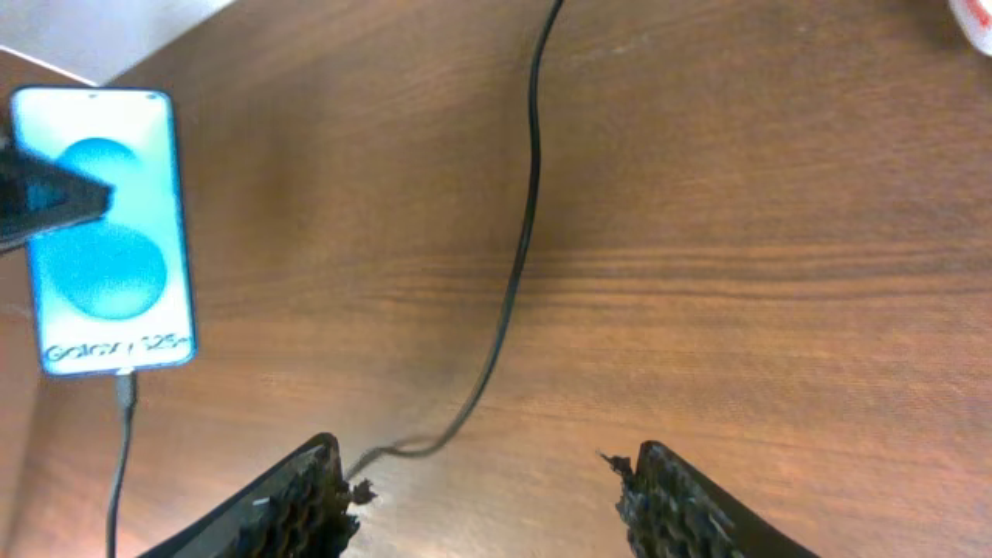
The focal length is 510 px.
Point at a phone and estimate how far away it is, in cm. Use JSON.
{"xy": [115, 324], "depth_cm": 28.0}
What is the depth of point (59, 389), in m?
0.759
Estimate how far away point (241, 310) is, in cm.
52.1
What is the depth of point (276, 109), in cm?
55.6
